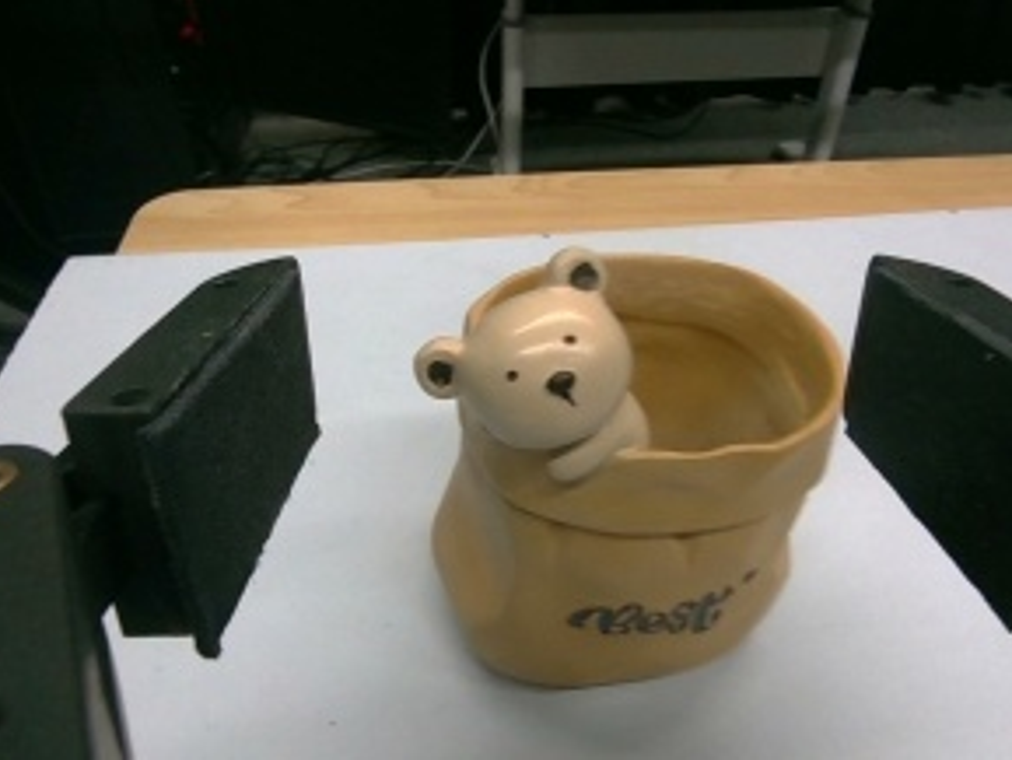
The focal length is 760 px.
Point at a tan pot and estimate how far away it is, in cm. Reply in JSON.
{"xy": [614, 576], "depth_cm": 15.0}
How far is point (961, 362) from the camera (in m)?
0.09
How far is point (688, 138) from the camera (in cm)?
202.5
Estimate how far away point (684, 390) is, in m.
0.20
